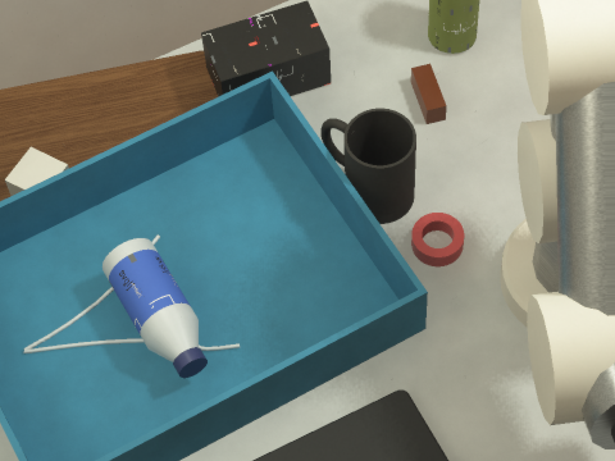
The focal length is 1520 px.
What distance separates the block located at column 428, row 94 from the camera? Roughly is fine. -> 1.6 meters
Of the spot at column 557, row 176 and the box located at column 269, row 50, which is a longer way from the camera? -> The box located at column 269, row 50
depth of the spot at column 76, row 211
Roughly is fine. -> 1.6 meters
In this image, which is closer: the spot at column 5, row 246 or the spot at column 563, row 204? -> The spot at column 563, row 204
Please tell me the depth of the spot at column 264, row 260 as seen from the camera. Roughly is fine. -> 1.5 meters
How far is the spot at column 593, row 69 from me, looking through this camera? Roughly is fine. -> 1.2 meters
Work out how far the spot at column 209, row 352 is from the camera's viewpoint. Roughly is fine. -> 1.5 meters
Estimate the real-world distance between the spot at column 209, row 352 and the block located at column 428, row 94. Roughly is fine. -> 0.4 meters
